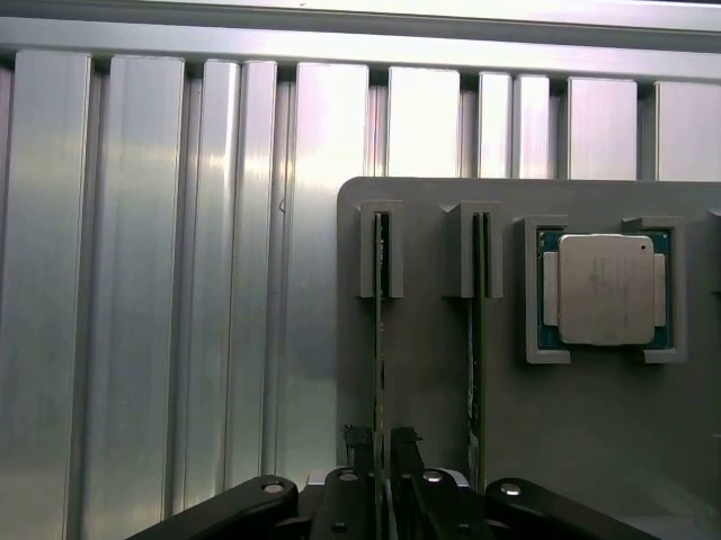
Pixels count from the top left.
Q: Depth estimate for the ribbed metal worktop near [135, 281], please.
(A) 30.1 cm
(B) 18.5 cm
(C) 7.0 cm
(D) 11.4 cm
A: B
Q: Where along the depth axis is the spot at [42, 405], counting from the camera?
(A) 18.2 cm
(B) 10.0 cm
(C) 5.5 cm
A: A
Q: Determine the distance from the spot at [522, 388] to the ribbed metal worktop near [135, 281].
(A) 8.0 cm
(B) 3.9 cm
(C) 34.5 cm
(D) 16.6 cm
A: D
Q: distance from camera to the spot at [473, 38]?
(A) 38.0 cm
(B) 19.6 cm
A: B
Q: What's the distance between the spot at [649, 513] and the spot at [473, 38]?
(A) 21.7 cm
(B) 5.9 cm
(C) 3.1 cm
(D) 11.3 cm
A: A
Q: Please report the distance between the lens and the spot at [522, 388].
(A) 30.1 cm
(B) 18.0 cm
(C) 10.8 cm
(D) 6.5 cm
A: B
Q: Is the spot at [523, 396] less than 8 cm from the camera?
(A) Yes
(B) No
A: B
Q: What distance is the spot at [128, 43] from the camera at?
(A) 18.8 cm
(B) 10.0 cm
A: A
